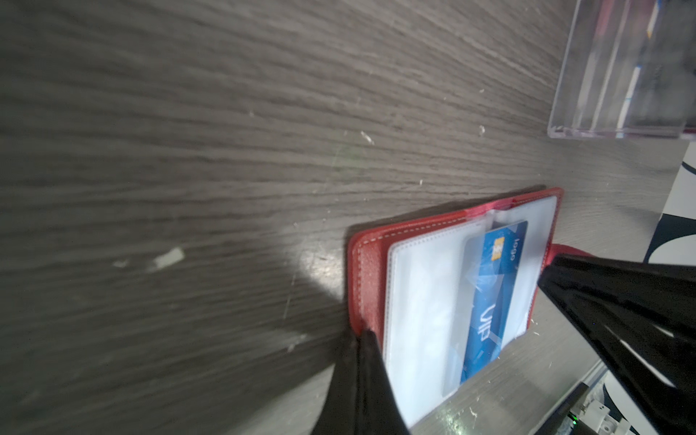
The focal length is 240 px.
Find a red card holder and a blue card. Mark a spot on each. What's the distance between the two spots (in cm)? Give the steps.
Red card holder: at (368, 245), depth ≈ 8.5 cm
Blue card: at (504, 240), depth ≈ 12.6 cm
Offset in the image plane ≈ 7.3 cm
Depth offset = 12.6 − 8.5 = 4.1 cm
Distance = √(offset in the image plane² + depth offset²) = √(7.3² + 4.1²) = 8.4 cm
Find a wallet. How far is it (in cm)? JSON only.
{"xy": [419, 263], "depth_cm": 9.8}
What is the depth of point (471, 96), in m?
0.098
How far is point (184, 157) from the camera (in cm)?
5.6
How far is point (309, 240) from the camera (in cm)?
7.8
